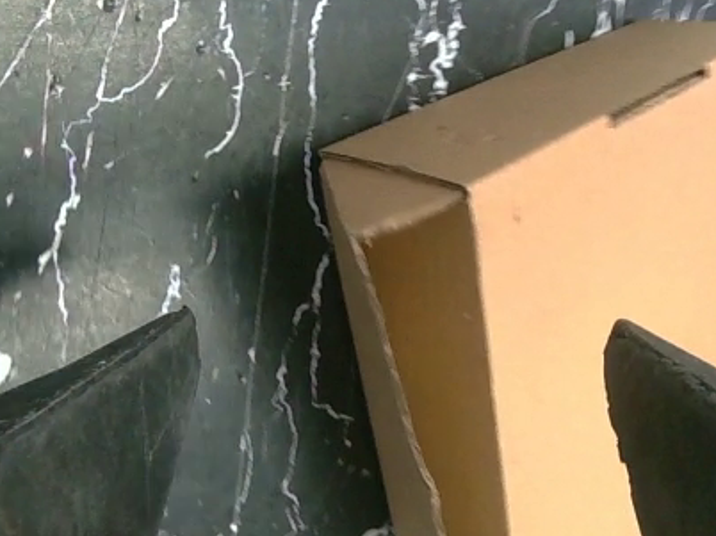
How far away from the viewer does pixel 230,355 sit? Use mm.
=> approx. 211 millimetres
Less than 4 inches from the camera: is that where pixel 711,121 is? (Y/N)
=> N
